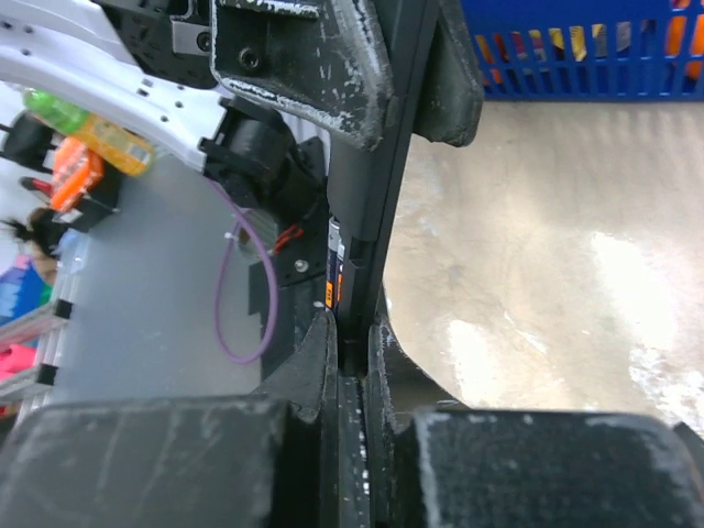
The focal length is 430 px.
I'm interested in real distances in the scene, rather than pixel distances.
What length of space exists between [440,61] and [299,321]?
37.9cm

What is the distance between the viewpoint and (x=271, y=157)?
0.404 metres

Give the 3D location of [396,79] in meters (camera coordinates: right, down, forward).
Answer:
(0.007, -0.039, 0.088)

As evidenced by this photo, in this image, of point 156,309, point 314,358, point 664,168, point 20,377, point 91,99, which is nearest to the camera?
point 314,358

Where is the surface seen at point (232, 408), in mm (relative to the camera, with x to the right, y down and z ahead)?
(-10, 11, 34)

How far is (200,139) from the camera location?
0.378 m

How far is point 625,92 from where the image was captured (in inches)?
14.13

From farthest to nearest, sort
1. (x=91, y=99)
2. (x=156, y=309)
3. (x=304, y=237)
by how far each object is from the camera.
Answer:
(x=156, y=309), (x=304, y=237), (x=91, y=99)

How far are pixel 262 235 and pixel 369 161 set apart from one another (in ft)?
1.446

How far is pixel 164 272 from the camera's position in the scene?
617mm

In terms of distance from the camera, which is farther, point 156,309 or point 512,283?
point 156,309

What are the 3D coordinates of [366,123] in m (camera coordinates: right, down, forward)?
(0.001, -0.029, 0.084)

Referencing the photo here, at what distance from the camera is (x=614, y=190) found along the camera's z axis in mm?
348

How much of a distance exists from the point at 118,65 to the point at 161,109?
4.8 cm

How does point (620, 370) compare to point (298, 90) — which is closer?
point (298, 90)

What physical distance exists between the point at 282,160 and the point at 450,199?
0.168m

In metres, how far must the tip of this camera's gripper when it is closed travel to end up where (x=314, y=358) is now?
0.050

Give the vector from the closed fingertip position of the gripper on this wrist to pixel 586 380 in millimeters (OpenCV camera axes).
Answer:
(163, 60, 157)

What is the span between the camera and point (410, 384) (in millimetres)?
85

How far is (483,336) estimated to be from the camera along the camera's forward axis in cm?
35.6

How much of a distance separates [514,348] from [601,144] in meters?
0.192

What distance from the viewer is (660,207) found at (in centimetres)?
32.6

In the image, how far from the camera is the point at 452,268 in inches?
15.52

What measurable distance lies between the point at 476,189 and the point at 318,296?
19.1 centimetres

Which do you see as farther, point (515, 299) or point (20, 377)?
point (20, 377)

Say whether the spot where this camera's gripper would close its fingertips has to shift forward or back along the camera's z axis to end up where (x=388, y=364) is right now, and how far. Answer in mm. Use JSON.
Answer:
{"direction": "back", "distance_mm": 53}

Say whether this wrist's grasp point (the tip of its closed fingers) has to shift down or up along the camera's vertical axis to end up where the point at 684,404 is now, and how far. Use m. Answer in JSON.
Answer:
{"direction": "down", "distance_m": 0.068}
